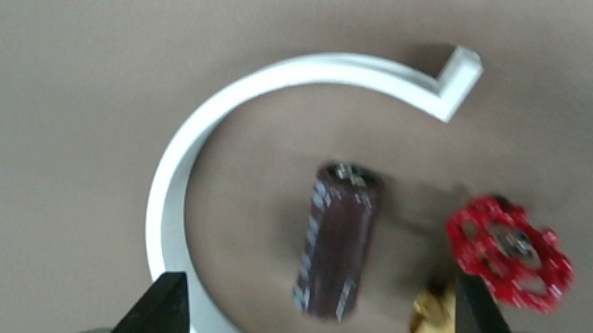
If a cloth were dragged sideways across the view toward the right, which would be the final one it met, the red-handled brass valve at column 497, row 246 or the brown electrolytic capacitor at column 347, row 190? -> The red-handled brass valve
For a loop over y counting up from 0 in top-left-origin pixel coordinates, which is reached first, the brown electrolytic capacitor at column 347, row 190 or the red-handled brass valve at column 497, row 246? -> The brown electrolytic capacitor
Which appears later when sweeping across the photo from left to right, the brown electrolytic capacitor at column 347, row 190 or the red-handled brass valve at column 497, row 246? -> The red-handled brass valve
